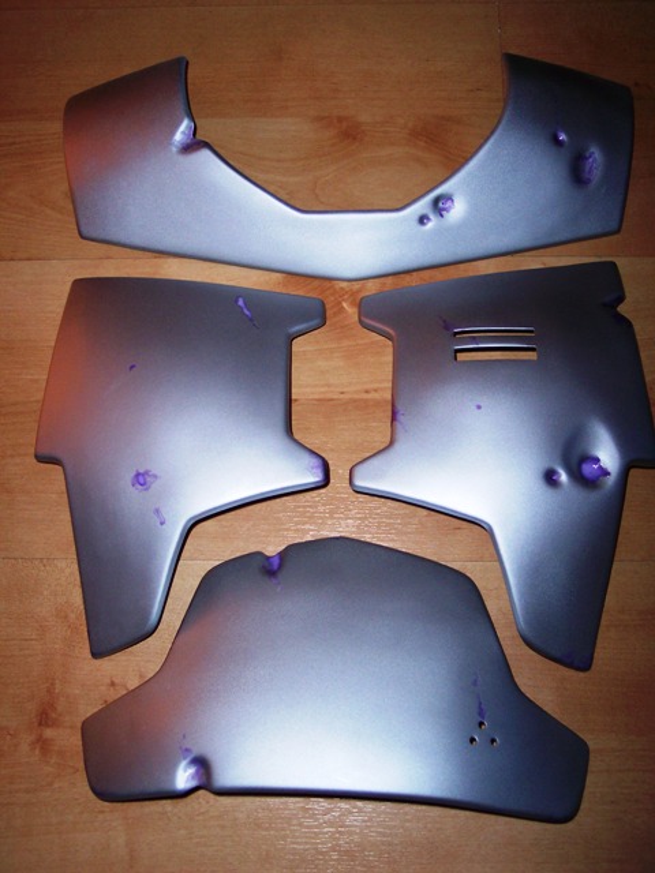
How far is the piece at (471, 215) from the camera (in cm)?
61.5
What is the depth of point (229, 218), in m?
0.59
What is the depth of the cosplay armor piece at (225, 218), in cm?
61.5
